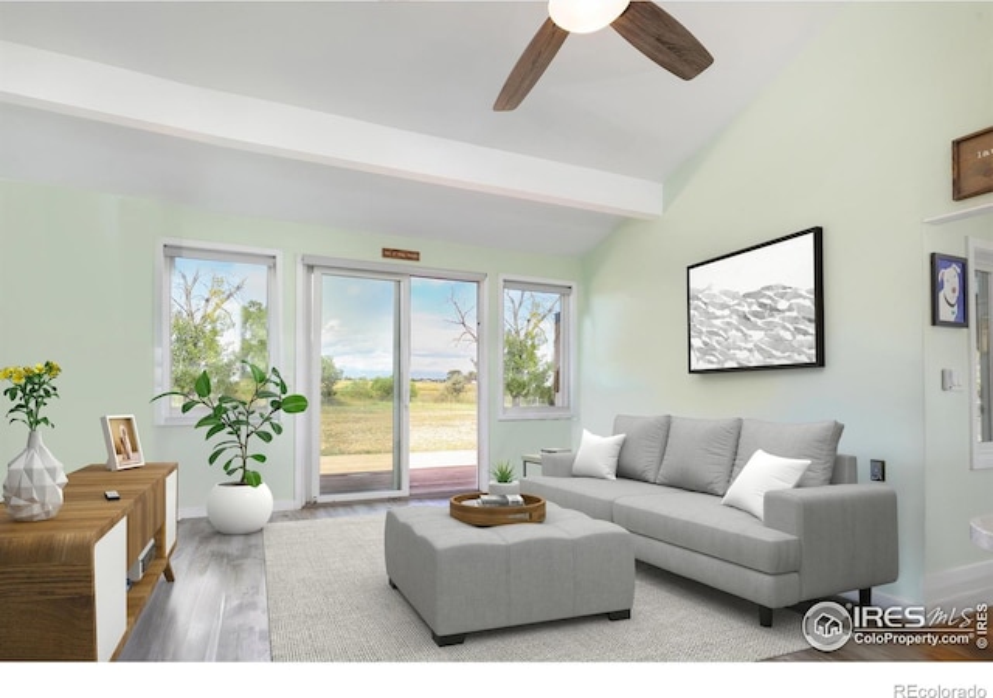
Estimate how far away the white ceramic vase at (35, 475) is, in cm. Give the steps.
Opposite edges: (36, 428), (36, 521)
Actual span ~ 28.6 cm
Span in pixels = 521 - 428 = 93 px
Focal length ~ 650 px
Distance = focal length * actual span / span in pixels = 650 * 28.6 / 93 = 199.9 cm
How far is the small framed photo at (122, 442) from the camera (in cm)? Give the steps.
Opposite edges: (119, 415), (127, 469)
Actual span ~ 28.6 cm
Span in pixels = sqrt((127 - 119)**2 + (469 - 415)**2) = 55 px
Distance = focal length * actual span / span in pixels = 650 * 28.6 / 55 = 338.0 cm
